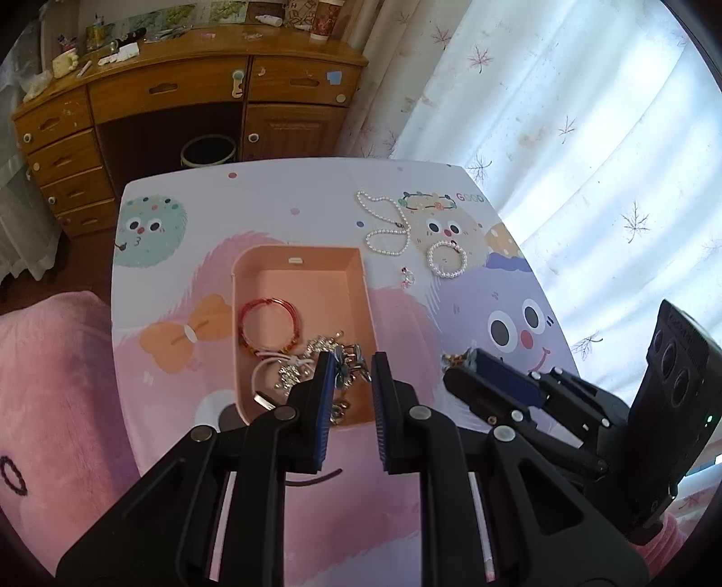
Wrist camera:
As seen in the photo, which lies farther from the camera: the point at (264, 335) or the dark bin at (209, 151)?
The dark bin at (209, 151).
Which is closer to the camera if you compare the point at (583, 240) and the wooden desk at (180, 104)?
The point at (583, 240).
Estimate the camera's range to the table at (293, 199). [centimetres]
About 36.5 cm.
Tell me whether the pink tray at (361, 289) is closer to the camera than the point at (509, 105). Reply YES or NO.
YES.
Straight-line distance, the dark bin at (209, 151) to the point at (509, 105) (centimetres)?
About 107.3 cm.
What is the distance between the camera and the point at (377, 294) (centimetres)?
About 33.5 cm.
